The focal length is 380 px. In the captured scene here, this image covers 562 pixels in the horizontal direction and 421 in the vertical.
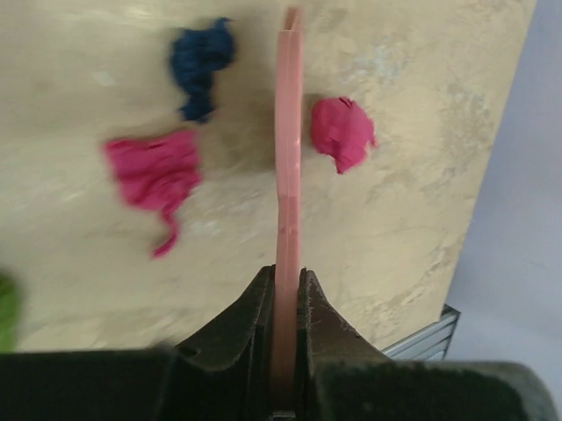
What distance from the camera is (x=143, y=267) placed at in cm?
25.4

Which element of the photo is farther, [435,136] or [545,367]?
[545,367]

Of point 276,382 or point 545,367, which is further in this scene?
point 545,367

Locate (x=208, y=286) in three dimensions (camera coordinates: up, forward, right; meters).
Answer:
(-0.057, 0.289, -0.054)

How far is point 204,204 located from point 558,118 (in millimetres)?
405

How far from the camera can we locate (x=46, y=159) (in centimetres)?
20.2

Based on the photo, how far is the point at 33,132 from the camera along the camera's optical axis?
195 millimetres

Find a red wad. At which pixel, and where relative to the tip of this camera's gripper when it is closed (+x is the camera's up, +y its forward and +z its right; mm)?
(342, 132), offset (82, 121, 41)

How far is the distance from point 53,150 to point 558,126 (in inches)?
18.97

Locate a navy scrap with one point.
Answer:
(201, 66)

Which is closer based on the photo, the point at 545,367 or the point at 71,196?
the point at 71,196

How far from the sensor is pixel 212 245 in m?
0.28

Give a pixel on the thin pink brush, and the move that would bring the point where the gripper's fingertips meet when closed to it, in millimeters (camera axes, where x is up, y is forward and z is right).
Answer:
(288, 132), offset (56, -3, 0)

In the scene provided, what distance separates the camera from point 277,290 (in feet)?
0.40

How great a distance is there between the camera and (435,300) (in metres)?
0.51

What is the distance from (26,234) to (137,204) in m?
0.06

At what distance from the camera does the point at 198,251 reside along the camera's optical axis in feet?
0.89

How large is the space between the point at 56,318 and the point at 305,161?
0.20 m

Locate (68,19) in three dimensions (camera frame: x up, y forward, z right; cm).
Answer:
(9.0, 18.4, -10.0)

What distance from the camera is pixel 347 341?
79mm

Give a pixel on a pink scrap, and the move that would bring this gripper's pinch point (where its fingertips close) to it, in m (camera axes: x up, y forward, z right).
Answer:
[154,171], offset (0.048, 0.077, -0.076)
